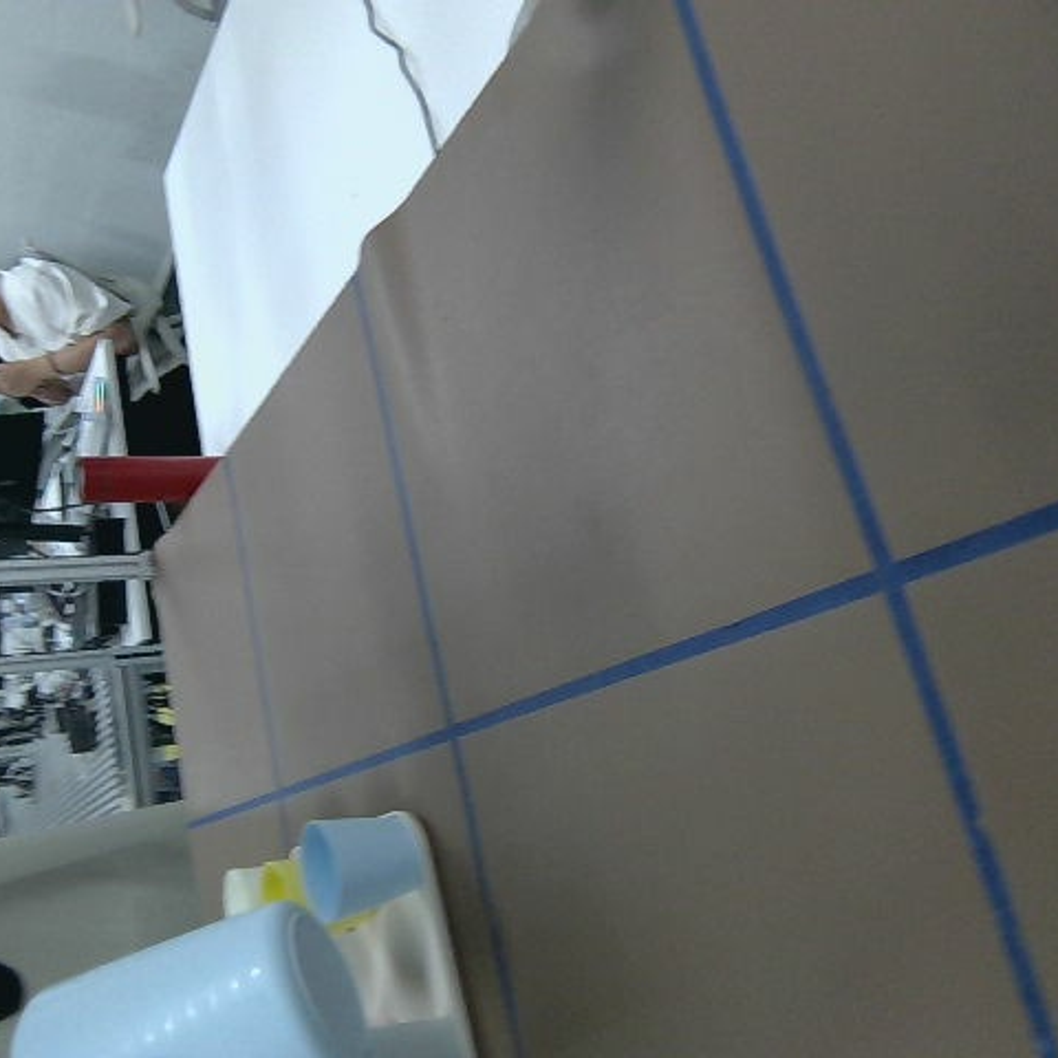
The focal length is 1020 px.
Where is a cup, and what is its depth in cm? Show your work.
Location: (364, 860)
Edges: (359, 818), (368, 908)
Apparent size = √((368 - 359)² + (908 - 818)²) = 90 px
True size ≈ 6.5 cm
Depth = focal length × true size / apparent size = 1020 × 6.5 / 90 = 73.7 cm
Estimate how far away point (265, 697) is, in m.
1.121
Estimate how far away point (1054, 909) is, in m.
0.375
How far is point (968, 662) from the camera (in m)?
0.401
